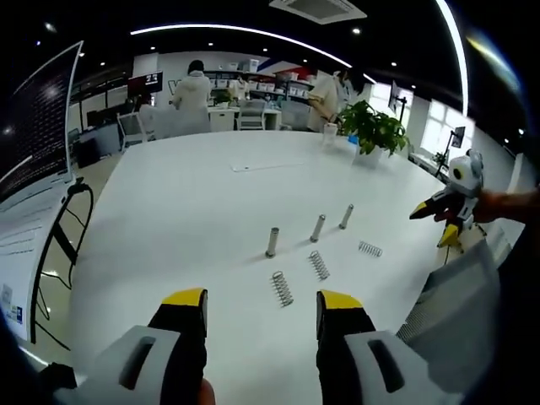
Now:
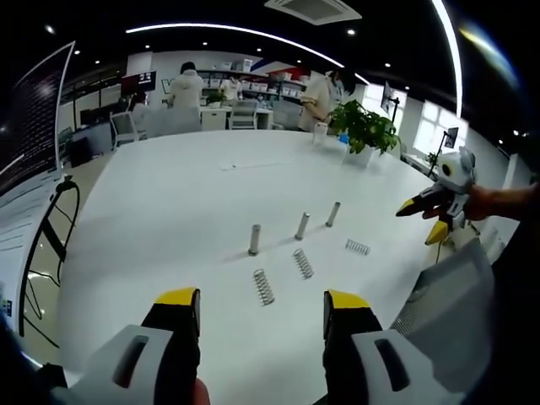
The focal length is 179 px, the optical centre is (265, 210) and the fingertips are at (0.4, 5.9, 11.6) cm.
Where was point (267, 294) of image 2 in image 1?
[286, 296]
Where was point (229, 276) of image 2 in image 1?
[247, 278]
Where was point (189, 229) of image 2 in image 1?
[203, 232]
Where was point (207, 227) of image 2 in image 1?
[221, 229]
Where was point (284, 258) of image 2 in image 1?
[301, 260]
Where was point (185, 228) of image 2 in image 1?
[198, 230]
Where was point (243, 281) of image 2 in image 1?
[260, 283]
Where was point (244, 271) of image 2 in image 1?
[261, 273]
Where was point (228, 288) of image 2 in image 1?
[245, 290]
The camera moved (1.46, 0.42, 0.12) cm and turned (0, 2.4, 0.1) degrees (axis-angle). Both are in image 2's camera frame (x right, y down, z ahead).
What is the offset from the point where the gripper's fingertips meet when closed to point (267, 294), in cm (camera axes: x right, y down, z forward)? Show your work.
Same point in image 1: (286, 296)
Lens distortion: too large to triangulate
Depth by eye ~ 23.1 cm
Right of the camera ~ 0.3 cm
Down from the camera ~ 11.8 cm
From the fingertips = (right, down, depth) - fingertips = (0.3, 11.8, 23.1) - (0.4, 5.9, 11.6) = (-0.1, 5.9, 11.5) cm
Between the fingers? no
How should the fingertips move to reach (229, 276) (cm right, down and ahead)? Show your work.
Same point in image 1: (247, 278)
Lens distortion: small
Without the rotation = (247, 278) rotated by (0, -2.4, -0.1) degrees = (240, 278)
Disparity in x = 240 - 229 = 11 px
Pixels from centre = 240 - 265 = -25 px
Depth = (focal length * move right - pixels from centre * move ahead) / disparity = (179 * 1.46 - (-25) * 0.12) / 11 = (261.34 - (-3)) / 11 = 264.34 / 11 = 24.0 cm
Right of the camera ~ -5.1 cm
Down from the camera ~ 9.4 cm
From the fingertips = (right, down, depth) - fingertips = (-5.1, 9.4, 24.0) - (0.4, 5.9, 11.6) = (-5.5, 3.5, 12.4) cm
Between the fingers? no
